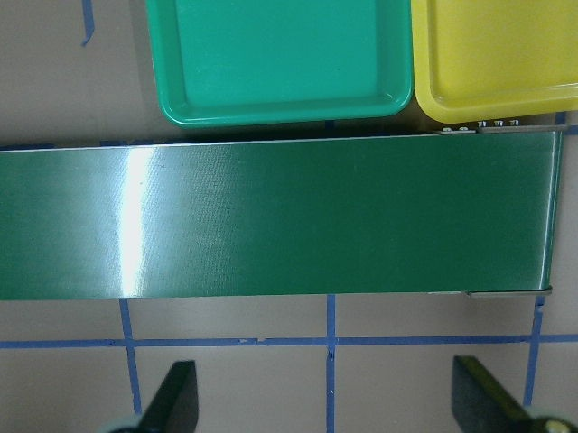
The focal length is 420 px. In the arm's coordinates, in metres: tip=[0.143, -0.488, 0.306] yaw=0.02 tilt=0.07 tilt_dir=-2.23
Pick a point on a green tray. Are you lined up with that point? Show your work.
Green tray: at (239, 62)
Going straight down, the gripper lands at: (315, 234)
Offset right in the picture: about -0.075 m
Offset up in the picture: about 0.169 m
Picture right, in the arm's axes = (cos(yaw), sin(yaw)) = (cos(0.02), sin(0.02)) = (1.000, 0.020)
Picture up, in the arm's axes = (-sin(yaw), cos(yaw)) = (-0.020, 1.000)
Move = offset right * picture right + offset up * picture up = -0.075 * (1.000, 0.020) + 0.169 * (-0.020, 1.000) = (-0.078, 0.168) m
Target = tip + move = (0.143, -0.488) + (-0.078, 0.168) = (0.065, -0.320) m
Length of the move = sqrt((-0.078)^2 + 0.168^2) = 0.185 m
Lined up (within 0.02 m)? 0.185 >= 0.02, so no
